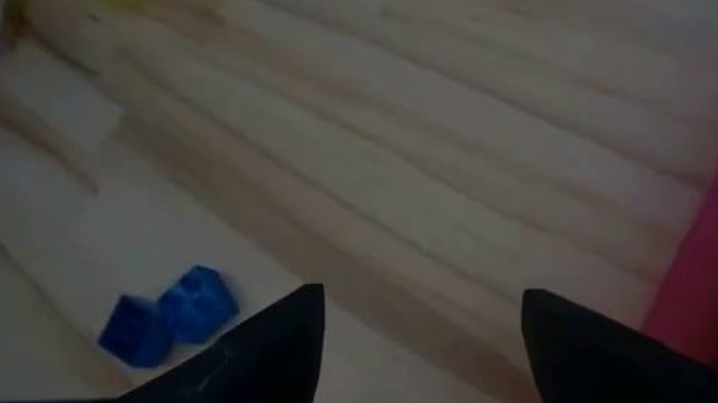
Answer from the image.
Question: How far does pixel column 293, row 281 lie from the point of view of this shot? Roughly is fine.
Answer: Looks like 11 inches.

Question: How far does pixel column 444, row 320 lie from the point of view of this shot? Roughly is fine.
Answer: Looks like 9 inches.

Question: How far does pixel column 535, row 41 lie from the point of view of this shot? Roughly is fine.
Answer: Looks like 10 inches.

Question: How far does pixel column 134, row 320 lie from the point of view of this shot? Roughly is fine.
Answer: Looks like 11 inches.

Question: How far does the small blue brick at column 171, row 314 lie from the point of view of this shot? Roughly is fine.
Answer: Looks like 10 inches.

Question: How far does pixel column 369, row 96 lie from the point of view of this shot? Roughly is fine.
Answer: Looks like 12 inches.

